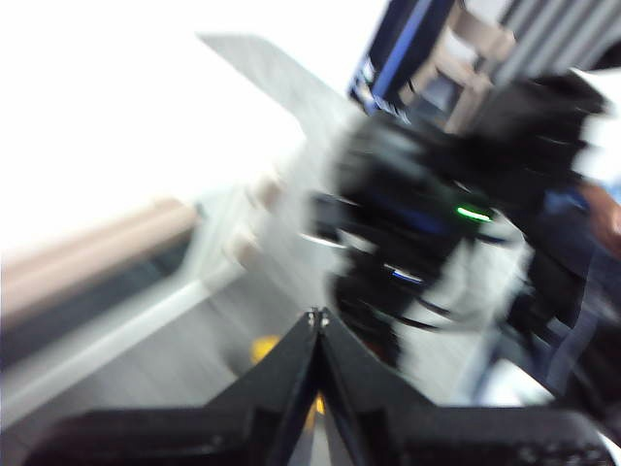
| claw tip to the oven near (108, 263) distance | 15.1 centimetres |
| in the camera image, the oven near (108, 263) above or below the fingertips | above |
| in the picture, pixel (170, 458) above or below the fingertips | below |
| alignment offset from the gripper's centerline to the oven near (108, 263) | left by 10.8 centimetres and down by 2.3 centimetres |
